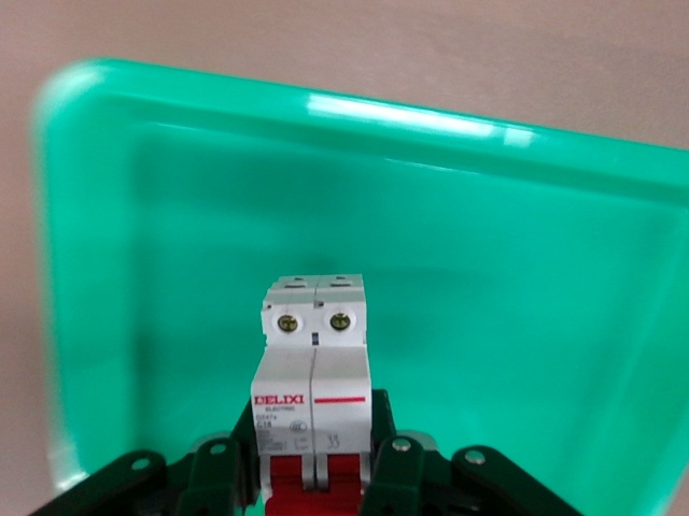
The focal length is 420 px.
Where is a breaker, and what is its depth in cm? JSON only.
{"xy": [312, 381], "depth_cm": 13.0}
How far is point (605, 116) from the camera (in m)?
0.20
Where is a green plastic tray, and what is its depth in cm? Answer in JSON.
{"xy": [518, 249], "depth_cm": 21.6}
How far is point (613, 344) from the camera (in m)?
0.23
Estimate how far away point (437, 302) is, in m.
0.23
